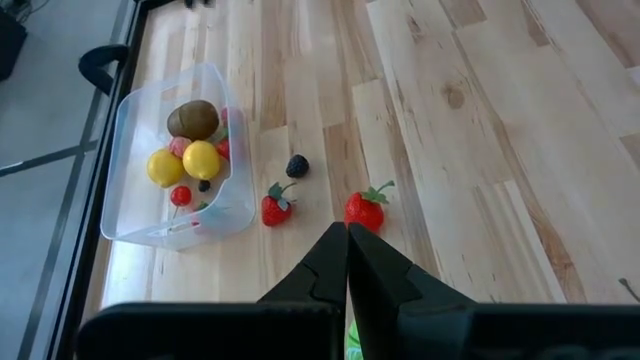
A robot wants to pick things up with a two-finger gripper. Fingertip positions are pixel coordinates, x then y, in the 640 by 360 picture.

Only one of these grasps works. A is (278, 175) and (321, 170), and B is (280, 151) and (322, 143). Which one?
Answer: A

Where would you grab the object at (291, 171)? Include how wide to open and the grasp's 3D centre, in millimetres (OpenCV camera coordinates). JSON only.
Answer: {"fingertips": [[282, 167], [318, 173]], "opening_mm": 45, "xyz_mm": [-25, -14, 365]}

